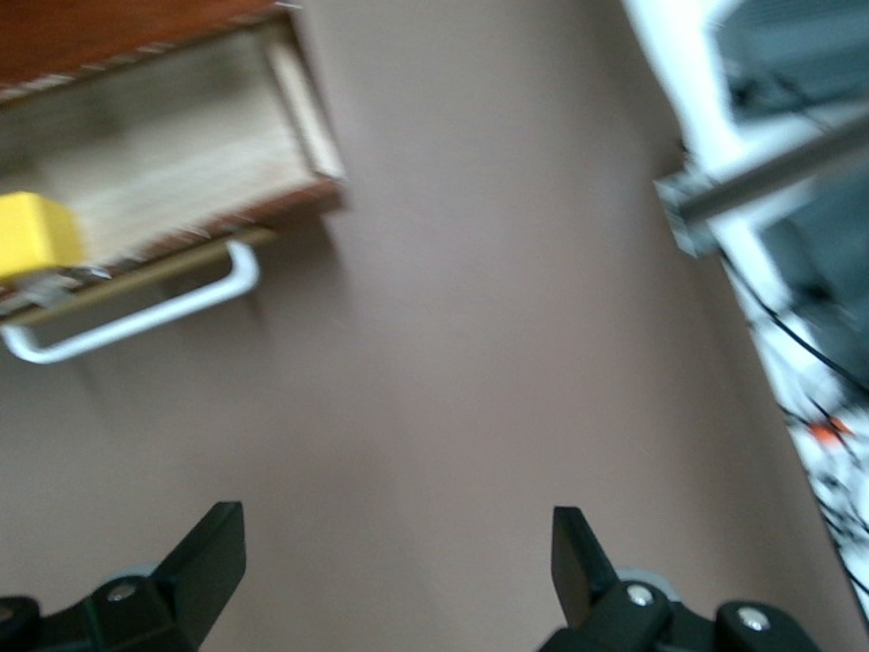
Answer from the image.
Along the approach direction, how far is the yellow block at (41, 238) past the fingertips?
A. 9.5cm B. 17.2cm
B. 17.2cm
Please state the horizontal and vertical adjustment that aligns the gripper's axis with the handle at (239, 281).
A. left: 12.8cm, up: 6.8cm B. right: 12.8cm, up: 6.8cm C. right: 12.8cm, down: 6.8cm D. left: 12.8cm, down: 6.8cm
A. left: 12.8cm, up: 6.8cm
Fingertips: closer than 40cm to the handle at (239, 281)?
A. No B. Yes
B. Yes
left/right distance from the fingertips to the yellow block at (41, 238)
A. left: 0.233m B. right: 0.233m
A. left: 0.233m
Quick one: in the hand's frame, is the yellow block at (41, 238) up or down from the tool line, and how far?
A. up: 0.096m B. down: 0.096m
A. up: 0.096m
